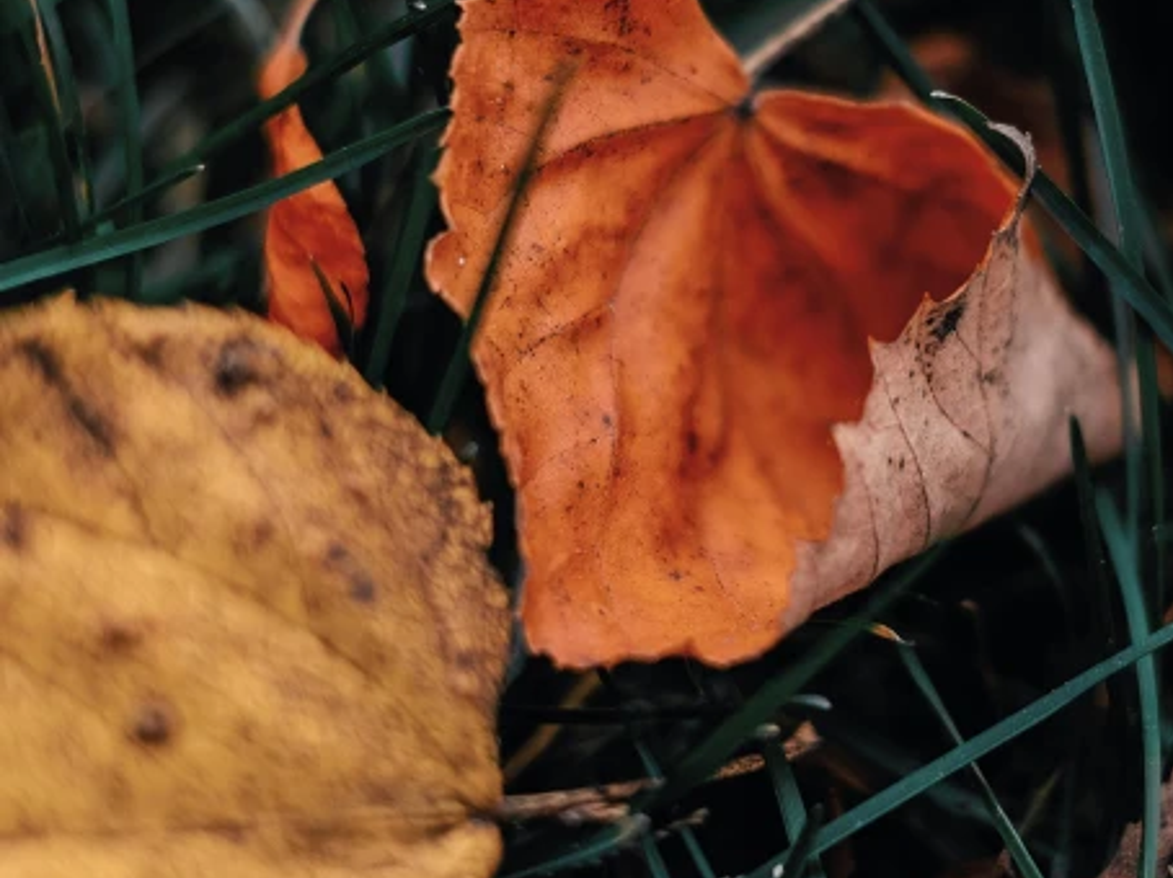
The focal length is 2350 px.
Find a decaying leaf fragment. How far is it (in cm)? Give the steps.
Location: (735, 321)
Opposite edges: (466, 6), (926, 543)
Size in pixels = sqrt((926 - 466)^2 + (543 - 6)^2) = 707 px
Actual size: about 4.7 cm
Depth = focal length * actual size / size in pixels = 2350 * 4.7 / 707 = 15.6 cm
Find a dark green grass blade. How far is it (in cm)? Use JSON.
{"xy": [1132, 254], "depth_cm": 15.8}
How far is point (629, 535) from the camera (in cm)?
15.0
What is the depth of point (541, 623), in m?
0.14
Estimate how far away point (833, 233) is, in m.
0.16
